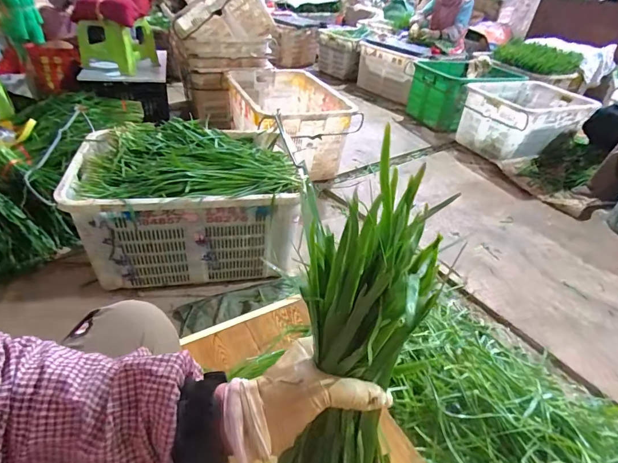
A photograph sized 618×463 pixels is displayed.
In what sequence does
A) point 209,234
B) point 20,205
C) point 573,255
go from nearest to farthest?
point 209,234
point 20,205
point 573,255

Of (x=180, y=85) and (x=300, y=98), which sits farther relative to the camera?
(x=180, y=85)

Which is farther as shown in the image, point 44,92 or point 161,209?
point 44,92

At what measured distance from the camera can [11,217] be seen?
3.869ft

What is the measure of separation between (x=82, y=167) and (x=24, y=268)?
410 millimetres

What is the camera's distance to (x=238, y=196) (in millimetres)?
1008

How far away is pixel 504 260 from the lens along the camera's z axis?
59.48 inches

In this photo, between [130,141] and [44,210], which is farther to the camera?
[44,210]

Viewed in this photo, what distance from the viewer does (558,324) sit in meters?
1.271

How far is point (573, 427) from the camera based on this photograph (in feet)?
2.644

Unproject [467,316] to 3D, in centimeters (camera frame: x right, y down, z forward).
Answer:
(50.2, 27.0, 121.5)

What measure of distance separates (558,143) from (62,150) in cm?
259.4

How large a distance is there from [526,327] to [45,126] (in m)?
1.984

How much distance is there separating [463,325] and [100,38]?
2201 mm

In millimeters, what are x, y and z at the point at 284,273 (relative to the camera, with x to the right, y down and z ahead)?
(-84, 137, 1225)

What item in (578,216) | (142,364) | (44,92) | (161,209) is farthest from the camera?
(44,92)

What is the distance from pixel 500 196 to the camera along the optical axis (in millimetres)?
1947

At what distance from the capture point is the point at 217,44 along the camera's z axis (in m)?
1.827

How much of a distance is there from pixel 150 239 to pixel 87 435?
0.800 metres

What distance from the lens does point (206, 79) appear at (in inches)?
76.06

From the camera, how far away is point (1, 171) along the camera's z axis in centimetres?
135.6

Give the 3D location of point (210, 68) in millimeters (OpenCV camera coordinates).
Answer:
(-499, -825, 1876)

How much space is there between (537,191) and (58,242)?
7.157 ft
